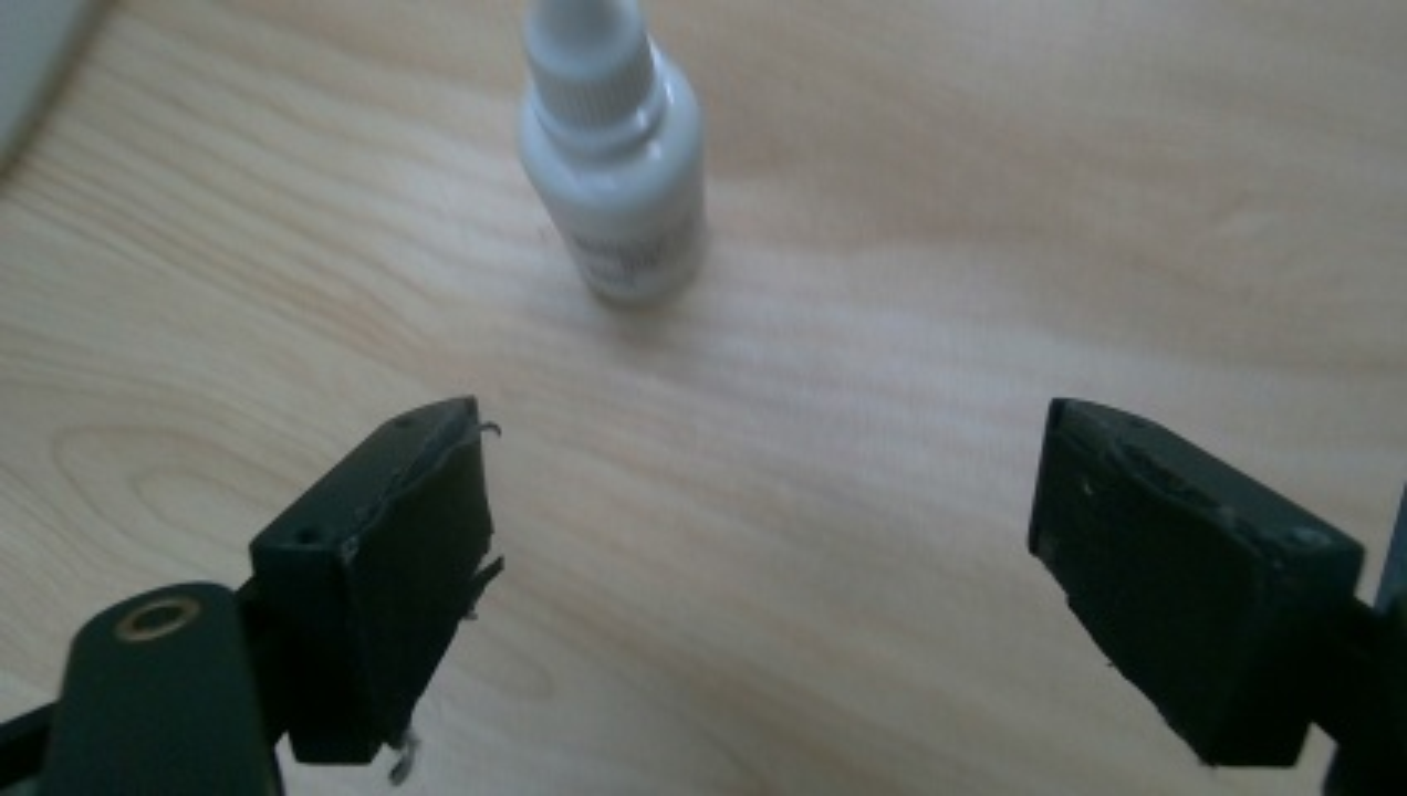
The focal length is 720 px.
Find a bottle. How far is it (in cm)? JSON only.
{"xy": [612, 157], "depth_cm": 10.9}
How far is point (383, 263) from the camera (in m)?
0.166
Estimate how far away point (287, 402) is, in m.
0.161
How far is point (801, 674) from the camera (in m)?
0.148
